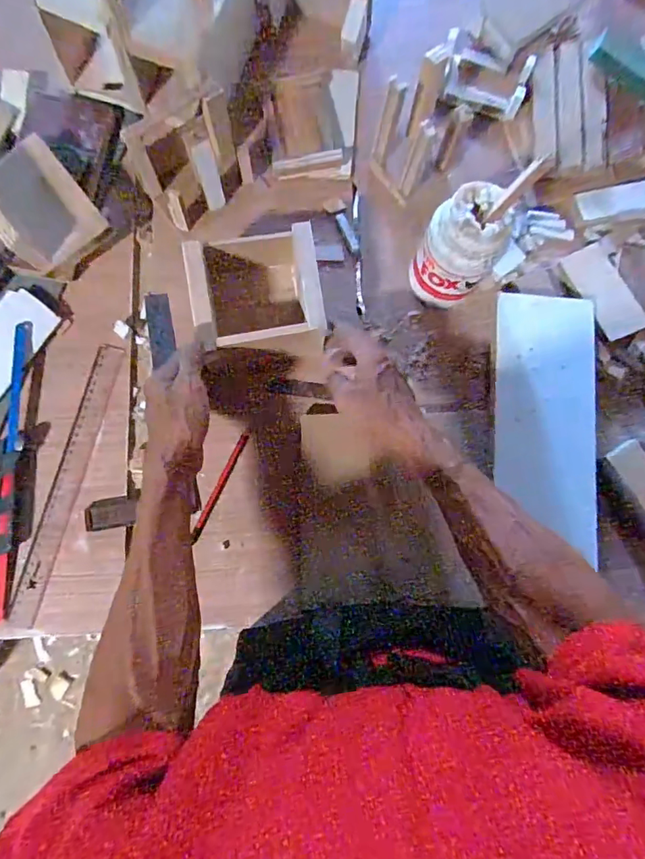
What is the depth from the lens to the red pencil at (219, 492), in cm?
52.6
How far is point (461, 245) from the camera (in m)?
0.47
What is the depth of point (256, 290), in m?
0.47
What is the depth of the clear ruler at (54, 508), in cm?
52.3
